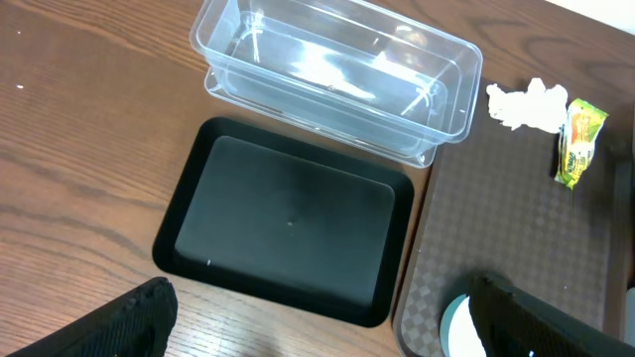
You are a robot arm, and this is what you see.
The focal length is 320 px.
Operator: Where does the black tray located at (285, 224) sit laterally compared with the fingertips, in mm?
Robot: 43 mm left
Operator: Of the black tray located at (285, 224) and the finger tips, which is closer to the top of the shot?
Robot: the black tray located at (285, 224)
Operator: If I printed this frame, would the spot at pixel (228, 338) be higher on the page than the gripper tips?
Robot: no
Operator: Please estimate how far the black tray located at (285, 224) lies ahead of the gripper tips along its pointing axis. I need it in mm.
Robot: about 263 mm
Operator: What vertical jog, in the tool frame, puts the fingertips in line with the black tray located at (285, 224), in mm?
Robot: 155 mm down
